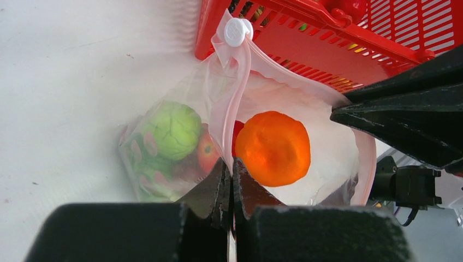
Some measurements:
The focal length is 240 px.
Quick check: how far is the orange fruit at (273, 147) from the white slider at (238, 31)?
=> 0.103 m
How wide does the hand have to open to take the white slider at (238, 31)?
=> 0.017 m
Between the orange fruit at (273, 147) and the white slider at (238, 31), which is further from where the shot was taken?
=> the orange fruit
